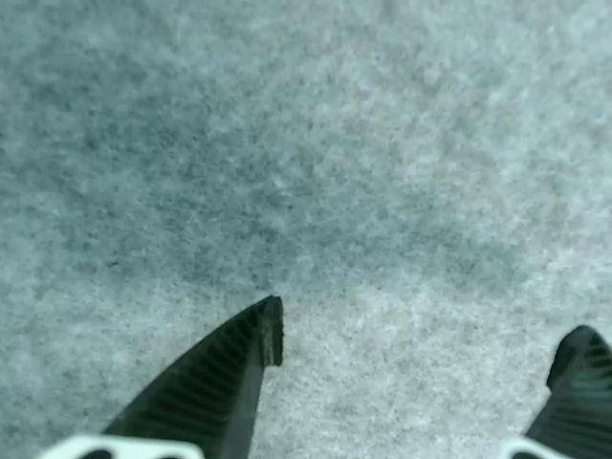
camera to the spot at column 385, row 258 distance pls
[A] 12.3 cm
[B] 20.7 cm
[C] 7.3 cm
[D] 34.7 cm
[A] 12.3 cm
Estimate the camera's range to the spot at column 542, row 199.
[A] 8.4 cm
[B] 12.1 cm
[B] 12.1 cm
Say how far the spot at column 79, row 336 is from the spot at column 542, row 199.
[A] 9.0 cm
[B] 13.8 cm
[B] 13.8 cm
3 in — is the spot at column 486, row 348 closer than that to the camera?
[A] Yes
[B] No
[B] No
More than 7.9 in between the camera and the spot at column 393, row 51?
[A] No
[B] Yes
[A] No
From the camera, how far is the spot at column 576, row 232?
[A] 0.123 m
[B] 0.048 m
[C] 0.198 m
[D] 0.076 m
[A] 0.123 m
